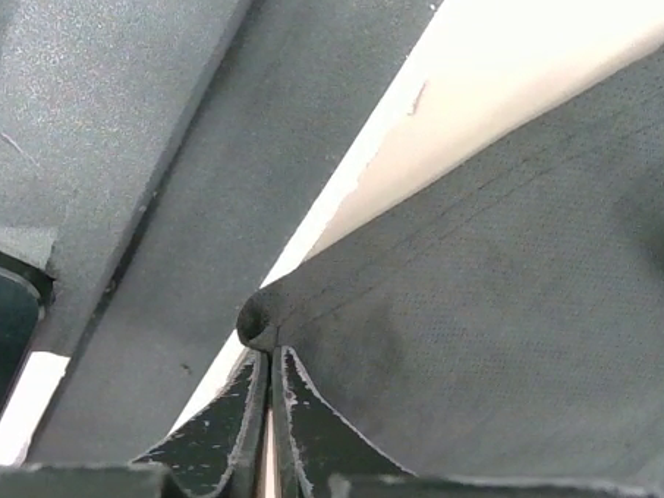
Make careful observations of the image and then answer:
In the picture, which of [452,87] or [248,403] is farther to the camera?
[452,87]

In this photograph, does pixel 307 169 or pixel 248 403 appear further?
pixel 307 169

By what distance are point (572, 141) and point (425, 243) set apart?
44mm

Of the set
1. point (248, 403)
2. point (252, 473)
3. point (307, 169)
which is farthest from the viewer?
point (307, 169)

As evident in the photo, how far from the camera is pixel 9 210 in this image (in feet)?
0.42

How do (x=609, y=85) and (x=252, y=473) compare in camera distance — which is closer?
(x=252, y=473)

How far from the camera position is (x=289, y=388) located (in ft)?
0.37

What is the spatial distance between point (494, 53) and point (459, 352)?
7.9 centimetres

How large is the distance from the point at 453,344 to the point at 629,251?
5.3 centimetres

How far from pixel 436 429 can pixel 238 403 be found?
0.09 metres

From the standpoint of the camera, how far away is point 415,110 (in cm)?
14.5

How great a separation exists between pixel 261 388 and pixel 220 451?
32 mm

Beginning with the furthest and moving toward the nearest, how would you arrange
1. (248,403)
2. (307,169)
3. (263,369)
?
1. (307,169)
2. (263,369)
3. (248,403)

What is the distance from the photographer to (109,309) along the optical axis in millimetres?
163

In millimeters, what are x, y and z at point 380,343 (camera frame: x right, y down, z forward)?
(13, 27, 161)

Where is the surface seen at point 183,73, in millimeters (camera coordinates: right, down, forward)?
(-32, -37, 123)

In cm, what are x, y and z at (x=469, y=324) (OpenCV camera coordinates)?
(3.8, 2.1, 16.3)

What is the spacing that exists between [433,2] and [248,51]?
4.3 cm

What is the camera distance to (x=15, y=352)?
0.452 feet

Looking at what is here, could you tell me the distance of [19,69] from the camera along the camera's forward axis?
0.12m

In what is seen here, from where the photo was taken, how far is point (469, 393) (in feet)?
0.56

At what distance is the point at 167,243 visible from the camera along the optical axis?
155 mm

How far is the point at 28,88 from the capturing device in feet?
0.39
